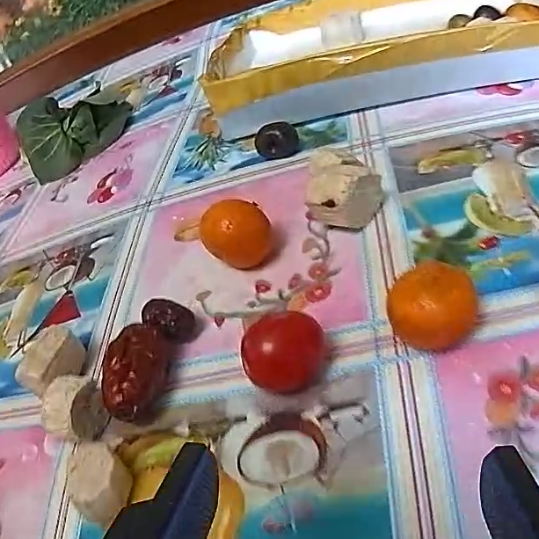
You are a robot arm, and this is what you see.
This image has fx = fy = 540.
Can you tell me if the yellow tray seen at (417,58) is right or left of the dark plum seen at (278,139) in this shot?
1: right
2: left

1: right

Up or down: where is the dark plum seen at (278,139) in the image relative to the yellow tray seen at (417,58)?
1: up
2: down

2: down

To get the tomato seen at (282,350) over to the dark plum seen at (278,139), would it have to move closer to the camera or farther from the camera?
1: closer
2: farther

2: farther

